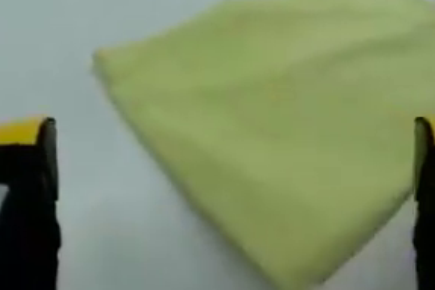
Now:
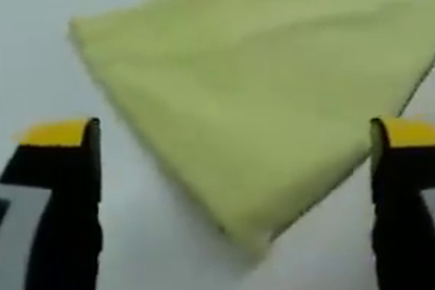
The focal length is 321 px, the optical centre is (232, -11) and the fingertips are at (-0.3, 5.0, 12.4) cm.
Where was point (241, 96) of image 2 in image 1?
[281, 137]
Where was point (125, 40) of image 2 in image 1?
[151, 74]
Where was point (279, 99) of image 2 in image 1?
[320, 139]
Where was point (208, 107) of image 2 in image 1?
[248, 151]
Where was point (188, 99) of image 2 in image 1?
[227, 143]
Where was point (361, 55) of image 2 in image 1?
[400, 84]
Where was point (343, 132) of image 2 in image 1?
[384, 174]
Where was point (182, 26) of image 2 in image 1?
[214, 57]
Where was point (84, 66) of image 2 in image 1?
[111, 105]
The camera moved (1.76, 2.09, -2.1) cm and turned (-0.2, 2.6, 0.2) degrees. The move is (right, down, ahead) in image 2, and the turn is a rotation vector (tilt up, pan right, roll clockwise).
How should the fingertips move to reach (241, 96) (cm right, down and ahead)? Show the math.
Same point in image 1: (281, 137)
Lens distortion: too large to triangulate
Estimated depth ≈ 20.8 cm
Right of the camera ≈ 0.6 cm
Down from the camera ≈ 7.2 cm
Offset = (right, down, depth) − fingertips = (0.6, 7.2, 20.8) − (-0.3, 5.0, 12.4) = (0.9, 2.2, 8.4) cm
Between the fingers? no
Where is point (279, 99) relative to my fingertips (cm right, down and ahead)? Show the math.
Same point in image 1: (320, 139)
Lens distortion: too large to triangulate
Estimated depth ≈ 21.1 cm
Right of the camera ≈ 3.2 cm
Down from the camera ≈ 7.6 cm
Offset = (right, down, depth) − fingertips = (3.2, 7.6, 21.1) − (-0.3, 5.0, 12.4) = (3.5, 2.6, 8.7) cm
Between the fingers? no
